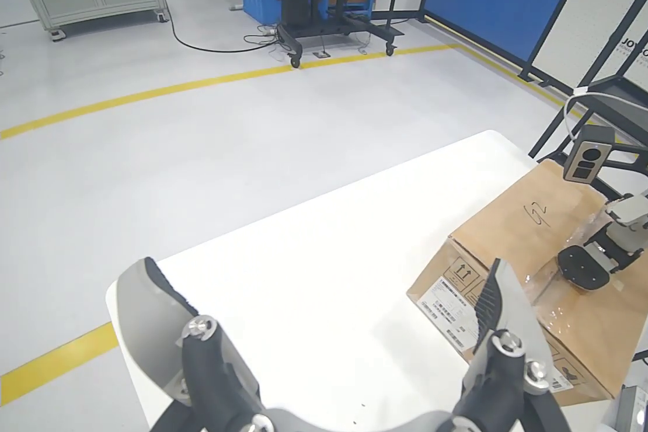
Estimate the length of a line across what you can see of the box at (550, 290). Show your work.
Actual size ≈ 24.0 cm
Opposite edges: (462, 223), (633, 353)
Size in the image = √((633 − 462)² + (353 − 223)²) = 215 px
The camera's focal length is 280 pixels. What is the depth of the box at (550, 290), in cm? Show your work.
Distance from the camera = focal length × actual size / size in the image = 280 × 24.0 / 215 = 31.3 cm
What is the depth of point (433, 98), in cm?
219.4
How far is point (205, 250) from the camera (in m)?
0.45
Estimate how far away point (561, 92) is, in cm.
257.6
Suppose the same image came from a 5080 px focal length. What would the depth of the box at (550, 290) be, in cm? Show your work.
Distance from the camera = focal length × actual size / size in the image = 5080 × 24.0 / 215 = 567.1 cm
